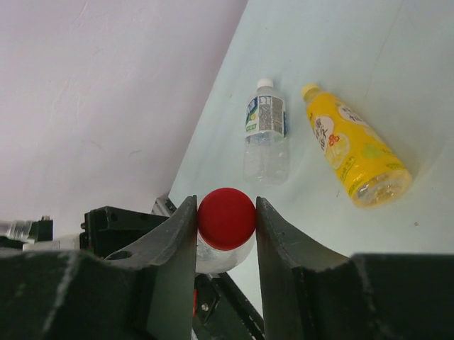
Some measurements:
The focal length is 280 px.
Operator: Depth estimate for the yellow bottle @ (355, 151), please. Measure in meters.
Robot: approximately 0.321 meters
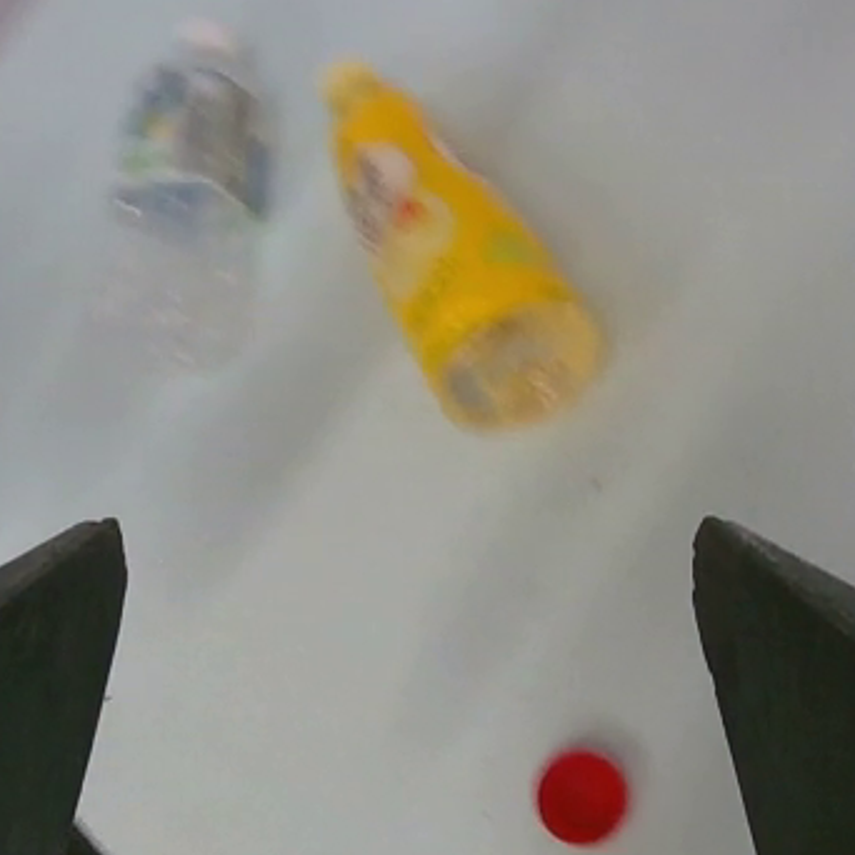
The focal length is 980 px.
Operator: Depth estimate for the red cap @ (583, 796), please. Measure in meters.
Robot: approximately 0.340 meters
